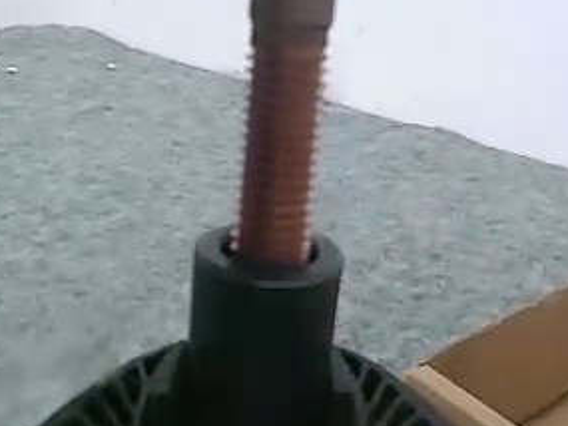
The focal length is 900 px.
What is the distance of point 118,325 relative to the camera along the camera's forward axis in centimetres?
30.8

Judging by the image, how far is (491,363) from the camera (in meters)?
0.265

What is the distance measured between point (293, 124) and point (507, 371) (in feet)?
0.604

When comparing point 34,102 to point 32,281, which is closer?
point 32,281

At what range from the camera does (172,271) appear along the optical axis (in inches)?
13.66

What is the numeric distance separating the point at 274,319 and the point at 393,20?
48.5 cm

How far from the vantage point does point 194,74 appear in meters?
0.611

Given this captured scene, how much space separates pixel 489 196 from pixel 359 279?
0.124 meters

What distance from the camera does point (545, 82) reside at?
1.690 feet

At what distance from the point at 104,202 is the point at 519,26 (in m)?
0.265

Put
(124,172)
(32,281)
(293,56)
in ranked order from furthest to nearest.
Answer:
(124,172) → (32,281) → (293,56)

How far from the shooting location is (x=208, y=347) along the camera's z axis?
112 mm

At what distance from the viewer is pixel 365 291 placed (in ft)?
1.161

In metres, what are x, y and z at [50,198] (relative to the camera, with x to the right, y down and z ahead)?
(-0.103, -0.007, 0.402)

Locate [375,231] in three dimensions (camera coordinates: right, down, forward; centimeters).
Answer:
(4.1, 0.9, 40.3)

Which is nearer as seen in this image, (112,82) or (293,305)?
(293,305)

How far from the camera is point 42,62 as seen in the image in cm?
62.5

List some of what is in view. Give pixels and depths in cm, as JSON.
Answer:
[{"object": "black sleeve", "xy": [262, 371], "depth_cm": 11.0}]
